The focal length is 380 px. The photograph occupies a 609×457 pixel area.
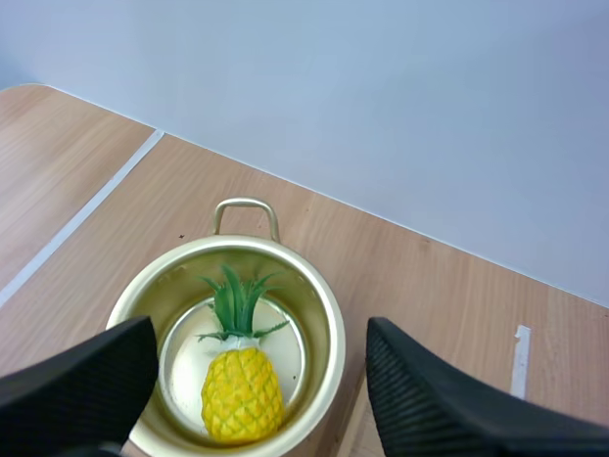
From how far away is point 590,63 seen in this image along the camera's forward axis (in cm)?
22.6

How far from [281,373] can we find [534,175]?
0.261m

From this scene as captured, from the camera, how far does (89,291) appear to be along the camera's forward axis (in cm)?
35.1

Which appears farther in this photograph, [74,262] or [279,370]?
[74,262]

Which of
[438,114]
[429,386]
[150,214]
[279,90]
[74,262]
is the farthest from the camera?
[150,214]

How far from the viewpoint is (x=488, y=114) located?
0.911ft

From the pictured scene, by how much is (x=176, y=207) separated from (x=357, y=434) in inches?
11.15

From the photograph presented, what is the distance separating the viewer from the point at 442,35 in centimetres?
24.9

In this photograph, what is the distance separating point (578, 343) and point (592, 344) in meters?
0.014

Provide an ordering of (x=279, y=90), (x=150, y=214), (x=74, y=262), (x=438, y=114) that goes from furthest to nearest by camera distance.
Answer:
(x=150, y=214) → (x=74, y=262) → (x=279, y=90) → (x=438, y=114)

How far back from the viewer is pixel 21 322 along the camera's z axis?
1.083ft

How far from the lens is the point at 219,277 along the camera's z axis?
318 millimetres

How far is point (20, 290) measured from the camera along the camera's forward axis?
1.137ft

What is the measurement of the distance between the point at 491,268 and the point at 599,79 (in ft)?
0.694

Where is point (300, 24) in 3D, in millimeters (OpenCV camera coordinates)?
(-3, -153, 285)

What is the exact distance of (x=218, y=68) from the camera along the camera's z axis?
351mm

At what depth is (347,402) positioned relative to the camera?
0.311m

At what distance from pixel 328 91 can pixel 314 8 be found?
2.65 inches

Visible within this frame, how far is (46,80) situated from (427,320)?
0.545 meters

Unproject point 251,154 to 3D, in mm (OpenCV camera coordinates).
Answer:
(-60, -84, 431)

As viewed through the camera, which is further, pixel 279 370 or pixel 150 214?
pixel 150 214

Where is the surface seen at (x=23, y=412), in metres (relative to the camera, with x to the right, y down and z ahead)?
(-0.047, 0.031, 0.063)
